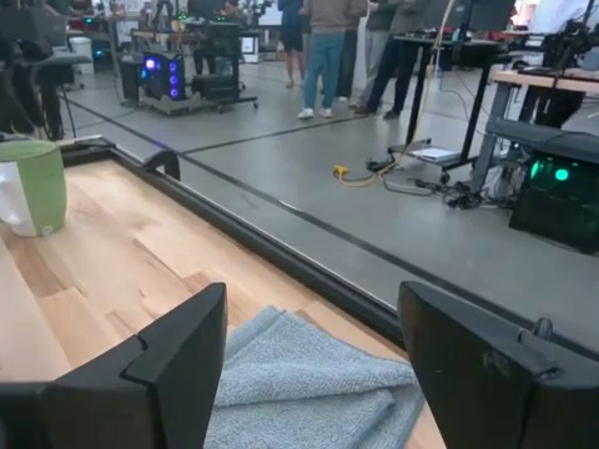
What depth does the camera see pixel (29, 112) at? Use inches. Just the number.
19

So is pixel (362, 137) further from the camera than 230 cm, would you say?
yep

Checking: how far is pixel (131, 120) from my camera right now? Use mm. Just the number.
4452

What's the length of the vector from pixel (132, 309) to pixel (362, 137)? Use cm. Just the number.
403

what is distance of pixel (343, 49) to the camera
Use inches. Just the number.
174

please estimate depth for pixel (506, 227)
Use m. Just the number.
2.59

